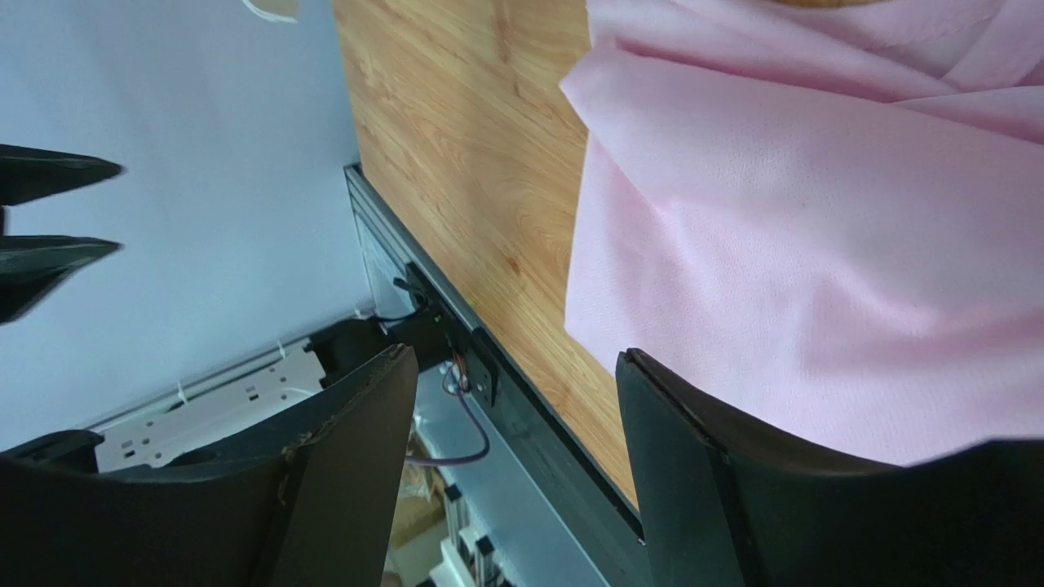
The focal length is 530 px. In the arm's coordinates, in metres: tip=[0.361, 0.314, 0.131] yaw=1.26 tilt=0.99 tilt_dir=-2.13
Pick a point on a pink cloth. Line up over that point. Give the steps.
Pink cloth: at (810, 237)
Going straight down, the gripper lands at: (732, 245)
Offset right in the image ≈ 0.025 m
Offset up in the image ≈ 0.016 m
Image right, in the arm's axes = (cos(yaw), sin(yaw)) = (cos(1.26), sin(1.26)) = (0.306, 0.952)
Image up, in the arm's axes = (-sin(yaw), cos(yaw)) = (-0.952, 0.306)
Move = offset right · image right + offset up · image up = 0.025 · (0.306, 0.952) + 0.016 · (-0.952, 0.306) = (-0.008, 0.029) m
Target = tip + move = (0.361, 0.314) + (-0.008, 0.029) = (0.353, 0.343) m
Distance to move = √((-0.008)² + 0.029²) = 0.030 m
Lined up to begin with (within 0.02 m)? 0.030 ≥ 0.02, so no
